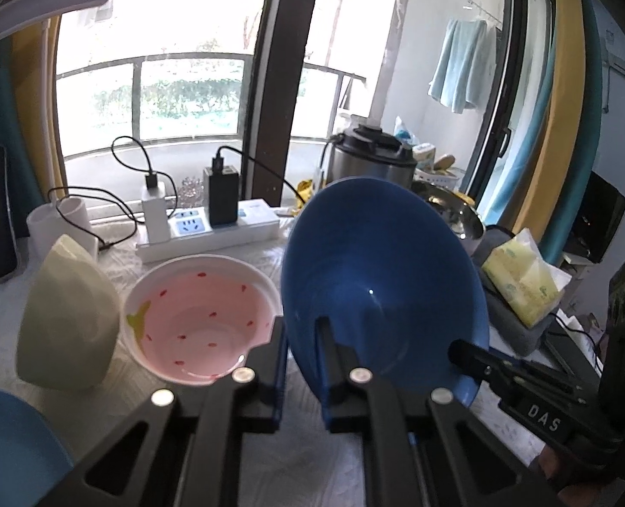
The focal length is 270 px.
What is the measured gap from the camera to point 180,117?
1.302 metres

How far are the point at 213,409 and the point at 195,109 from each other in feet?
5.539

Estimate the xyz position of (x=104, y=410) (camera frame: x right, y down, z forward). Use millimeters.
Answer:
(-156, 120, 125)

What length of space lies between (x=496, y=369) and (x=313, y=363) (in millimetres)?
109

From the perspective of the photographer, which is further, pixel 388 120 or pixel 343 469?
pixel 388 120

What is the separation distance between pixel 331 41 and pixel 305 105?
615 millimetres

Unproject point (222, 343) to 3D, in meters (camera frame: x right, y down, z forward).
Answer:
(-0.077, 0.077, 0.207)

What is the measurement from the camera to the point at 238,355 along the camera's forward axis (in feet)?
0.668

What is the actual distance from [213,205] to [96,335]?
0.205m

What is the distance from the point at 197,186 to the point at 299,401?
1750 millimetres

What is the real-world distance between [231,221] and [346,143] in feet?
0.563

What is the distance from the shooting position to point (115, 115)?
3.642 feet

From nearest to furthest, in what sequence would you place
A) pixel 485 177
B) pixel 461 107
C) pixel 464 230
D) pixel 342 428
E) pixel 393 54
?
pixel 342 428 → pixel 464 230 → pixel 485 177 → pixel 461 107 → pixel 393 54

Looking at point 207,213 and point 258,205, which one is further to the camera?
point 258,205

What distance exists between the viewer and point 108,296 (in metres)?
0.137

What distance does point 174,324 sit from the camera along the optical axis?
19.8cm

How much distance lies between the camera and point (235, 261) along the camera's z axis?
0.713 feet

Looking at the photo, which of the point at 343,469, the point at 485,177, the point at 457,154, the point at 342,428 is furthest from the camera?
the point at 457,154

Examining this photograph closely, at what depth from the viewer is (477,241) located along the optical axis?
254 mm

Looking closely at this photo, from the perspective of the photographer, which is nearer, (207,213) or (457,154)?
(207,213)

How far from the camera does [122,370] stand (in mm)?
159

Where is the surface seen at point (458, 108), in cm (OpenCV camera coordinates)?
(91.8, -90.1, 127.2)

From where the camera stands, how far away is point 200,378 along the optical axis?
0.581 feet
